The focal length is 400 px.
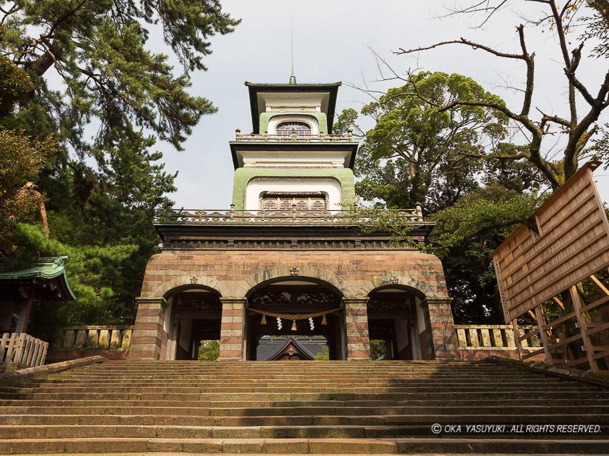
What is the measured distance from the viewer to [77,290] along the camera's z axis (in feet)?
47.9

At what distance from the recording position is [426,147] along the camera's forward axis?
2614cm

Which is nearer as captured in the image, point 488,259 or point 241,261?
point 241,261

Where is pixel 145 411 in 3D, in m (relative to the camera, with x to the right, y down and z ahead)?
(-2.48, 2.86, 6.16)

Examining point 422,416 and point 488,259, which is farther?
point 488,259

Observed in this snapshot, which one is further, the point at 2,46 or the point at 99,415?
the point at 2,46

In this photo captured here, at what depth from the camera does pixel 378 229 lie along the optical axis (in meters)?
14.5

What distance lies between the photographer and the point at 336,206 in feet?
60.7

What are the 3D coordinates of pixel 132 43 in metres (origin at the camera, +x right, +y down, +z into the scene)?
(-7.39, -7.91, 16.92)

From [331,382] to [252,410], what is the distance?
2.59m

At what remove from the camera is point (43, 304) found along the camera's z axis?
13.3m

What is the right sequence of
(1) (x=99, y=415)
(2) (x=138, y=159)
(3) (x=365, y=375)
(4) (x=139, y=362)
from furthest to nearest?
(2) (x=138, y=159) > (4) (x=139, y=362) > (3) (x=365, y=375) > (1) (x=99, y=415)

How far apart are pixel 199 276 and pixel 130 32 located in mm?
10903

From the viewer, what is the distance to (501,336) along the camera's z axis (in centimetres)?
1428

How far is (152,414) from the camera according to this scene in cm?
598

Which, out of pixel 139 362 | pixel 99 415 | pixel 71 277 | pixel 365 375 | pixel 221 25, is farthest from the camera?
pixel 221 25

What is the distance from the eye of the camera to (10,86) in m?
10.2

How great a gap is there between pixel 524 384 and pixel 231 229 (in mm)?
10975

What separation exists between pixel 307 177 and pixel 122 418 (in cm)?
1493

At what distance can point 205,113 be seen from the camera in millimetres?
18685

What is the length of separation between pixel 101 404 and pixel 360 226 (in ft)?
33.9

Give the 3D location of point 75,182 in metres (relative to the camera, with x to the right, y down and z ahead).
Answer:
(-11.37, -2.26, 19.59)

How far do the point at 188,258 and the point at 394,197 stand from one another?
48.6 feet
